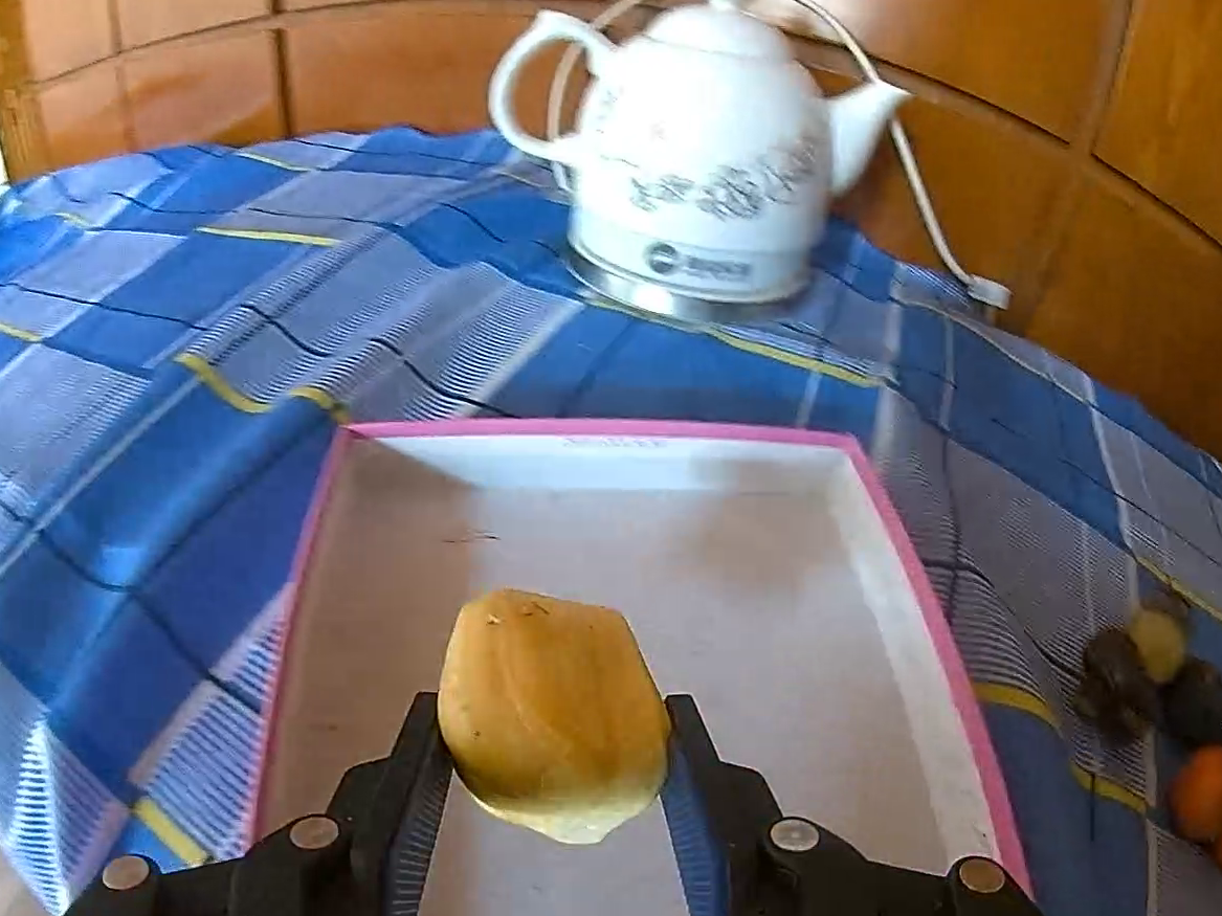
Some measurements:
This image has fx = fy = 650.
breadth of the yellow pear-like fruit at (x=552, y=711) (centimeters) = 3.9
the white kettle at (x=709, y=154) → the yellow pear-like fruit at (x=552, y=711) length (centimeters) = 28.5
the yellow pear-like fruit at (x=552, y=711)/the white kettle farther from lens = white kettle
